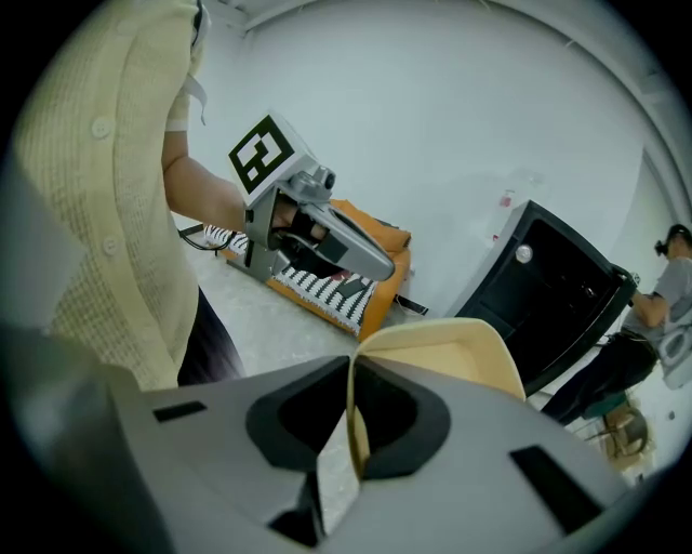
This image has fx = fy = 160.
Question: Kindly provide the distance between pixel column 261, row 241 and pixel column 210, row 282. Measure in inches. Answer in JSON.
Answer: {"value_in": 54.0}

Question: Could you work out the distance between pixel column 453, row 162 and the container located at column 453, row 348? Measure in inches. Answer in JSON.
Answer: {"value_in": 44.4}

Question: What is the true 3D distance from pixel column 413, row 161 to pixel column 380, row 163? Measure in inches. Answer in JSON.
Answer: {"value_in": 8.8}

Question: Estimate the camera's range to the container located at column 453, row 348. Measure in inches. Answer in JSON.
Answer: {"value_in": 5.7}

